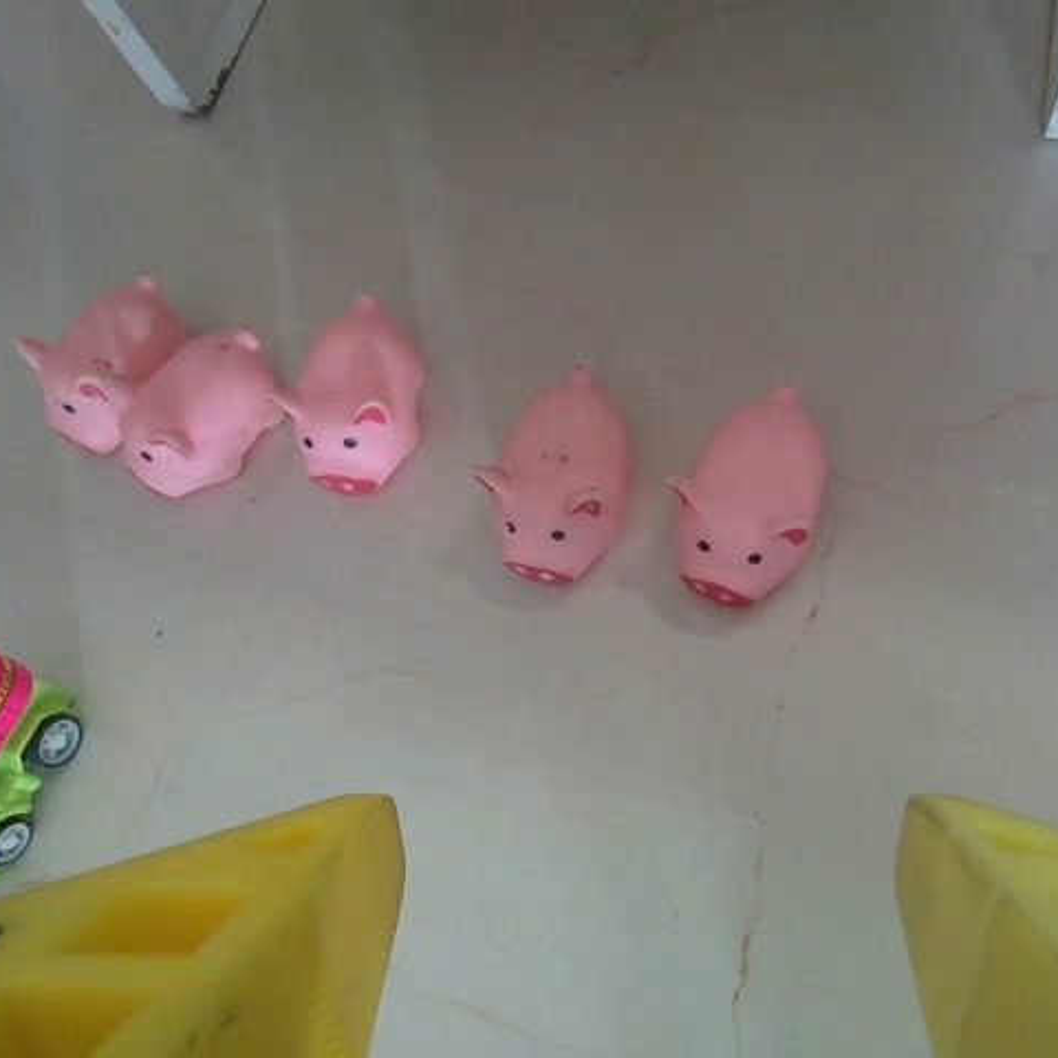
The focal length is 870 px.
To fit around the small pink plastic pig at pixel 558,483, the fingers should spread 0.041 m.
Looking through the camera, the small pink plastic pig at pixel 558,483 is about 0.196 m away.
